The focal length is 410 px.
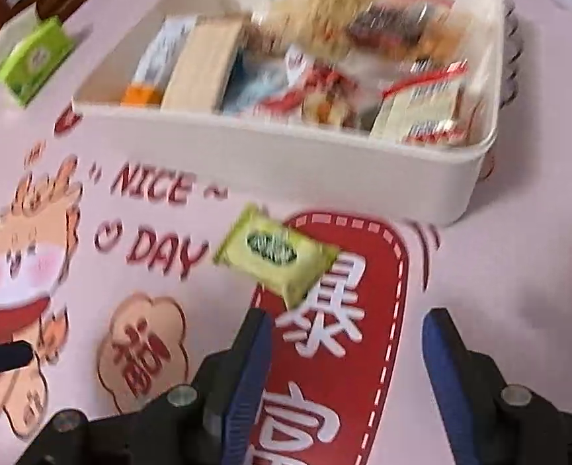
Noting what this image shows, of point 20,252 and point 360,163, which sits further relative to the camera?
point 20,252

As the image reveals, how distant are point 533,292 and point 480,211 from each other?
0.215 feet

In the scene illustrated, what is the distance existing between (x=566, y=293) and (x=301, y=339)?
167 mm

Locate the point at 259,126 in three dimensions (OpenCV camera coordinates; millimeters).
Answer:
(-15, -56, 212)

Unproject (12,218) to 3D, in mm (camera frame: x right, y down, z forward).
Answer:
(-311, -11, 379)

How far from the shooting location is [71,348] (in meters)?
0.280

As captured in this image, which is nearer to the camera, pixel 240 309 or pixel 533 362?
pixel 533 362

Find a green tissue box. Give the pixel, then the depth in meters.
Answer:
(32, 58), 0.480 meters

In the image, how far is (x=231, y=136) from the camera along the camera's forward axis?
9.15 inches

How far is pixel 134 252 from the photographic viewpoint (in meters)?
0.306

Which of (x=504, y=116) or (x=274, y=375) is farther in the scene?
(x=504, y=116)

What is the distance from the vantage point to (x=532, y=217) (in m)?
0.232

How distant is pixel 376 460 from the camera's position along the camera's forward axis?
19.4 centimetres

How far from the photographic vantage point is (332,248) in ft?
0.835

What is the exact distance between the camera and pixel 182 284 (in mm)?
280

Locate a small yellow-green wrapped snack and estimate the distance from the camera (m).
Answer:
(277, 255), 0.252 m

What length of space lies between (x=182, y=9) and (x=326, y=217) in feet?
0.901

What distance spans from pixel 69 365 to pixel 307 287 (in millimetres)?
201

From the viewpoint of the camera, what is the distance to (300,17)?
0.319 meters
